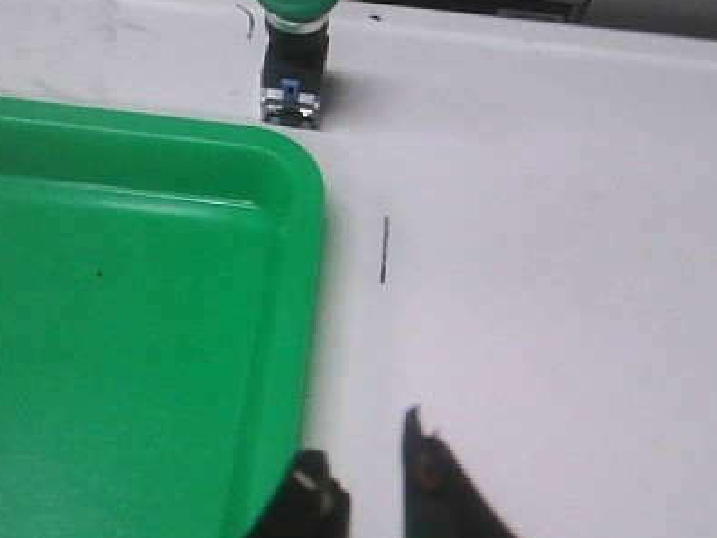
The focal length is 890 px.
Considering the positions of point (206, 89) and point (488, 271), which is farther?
point (206, 89)

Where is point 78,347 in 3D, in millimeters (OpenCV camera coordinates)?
(-115, 32, 366)

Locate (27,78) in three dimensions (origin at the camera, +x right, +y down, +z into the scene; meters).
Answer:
(-0.166, -0.095, 0.448)

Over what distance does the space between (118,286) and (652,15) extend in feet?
1.10

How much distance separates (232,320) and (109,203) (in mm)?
84

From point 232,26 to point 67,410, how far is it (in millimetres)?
234

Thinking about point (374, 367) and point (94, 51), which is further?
point (94, 51)

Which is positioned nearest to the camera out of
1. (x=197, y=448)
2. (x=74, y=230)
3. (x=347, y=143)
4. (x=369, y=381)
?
(x=197, y=448)

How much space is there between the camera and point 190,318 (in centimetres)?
37.8

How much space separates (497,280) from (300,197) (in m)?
0.10

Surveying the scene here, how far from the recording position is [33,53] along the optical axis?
0.46 metres

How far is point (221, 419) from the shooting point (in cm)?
35.4

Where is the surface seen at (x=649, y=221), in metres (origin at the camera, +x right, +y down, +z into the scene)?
(0.141, -0.023, 0.434)

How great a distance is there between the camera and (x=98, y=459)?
0.34m

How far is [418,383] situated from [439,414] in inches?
0.63

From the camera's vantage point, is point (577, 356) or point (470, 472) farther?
point (577, 356)

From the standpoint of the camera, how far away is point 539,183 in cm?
44.1

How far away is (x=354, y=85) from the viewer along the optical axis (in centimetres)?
46.7

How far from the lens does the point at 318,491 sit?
0.317 ft

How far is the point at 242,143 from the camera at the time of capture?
0.40 m

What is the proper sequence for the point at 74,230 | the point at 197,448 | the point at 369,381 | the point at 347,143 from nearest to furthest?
the point at 197,448
the point at 369,381
the point at 74,230
the point at 347,143

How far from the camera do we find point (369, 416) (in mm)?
362

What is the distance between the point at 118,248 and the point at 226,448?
107 mm
